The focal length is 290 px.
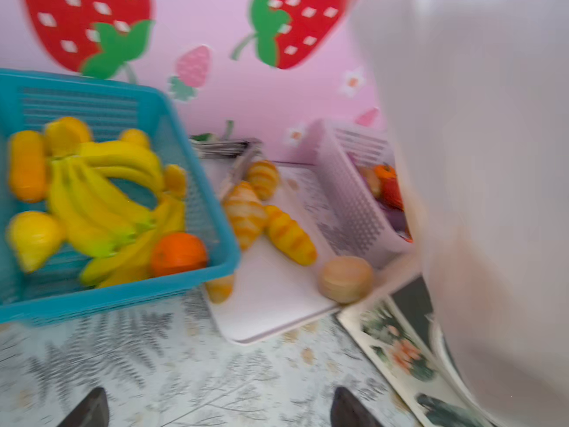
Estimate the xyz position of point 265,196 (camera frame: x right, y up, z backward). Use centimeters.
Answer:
(-4.3, 2.9, -57.8)

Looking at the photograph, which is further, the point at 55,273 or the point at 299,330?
the point at 299,330

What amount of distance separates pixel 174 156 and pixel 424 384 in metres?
0.45

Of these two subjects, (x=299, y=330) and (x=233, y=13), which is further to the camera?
(x=233, y=13)

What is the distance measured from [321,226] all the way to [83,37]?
503mm

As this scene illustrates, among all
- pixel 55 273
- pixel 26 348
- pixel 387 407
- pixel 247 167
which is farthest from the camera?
pixel 247 167

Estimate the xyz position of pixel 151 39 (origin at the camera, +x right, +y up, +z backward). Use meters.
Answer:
(-0.208, 0.253, -0.438)

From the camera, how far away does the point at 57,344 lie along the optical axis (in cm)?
26.4

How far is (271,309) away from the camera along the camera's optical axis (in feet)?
1.40

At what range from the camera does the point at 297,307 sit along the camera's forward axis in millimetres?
452

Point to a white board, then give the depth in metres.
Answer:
[268,305], 0.431 metres

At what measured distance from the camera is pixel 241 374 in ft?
1.14

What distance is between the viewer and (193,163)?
397 millimetres

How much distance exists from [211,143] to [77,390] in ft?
1.46

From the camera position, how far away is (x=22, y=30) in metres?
0.35

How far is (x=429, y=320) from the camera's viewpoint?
39.1 centimetres

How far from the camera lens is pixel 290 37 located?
0.55 meters

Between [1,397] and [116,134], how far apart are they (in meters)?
0.38
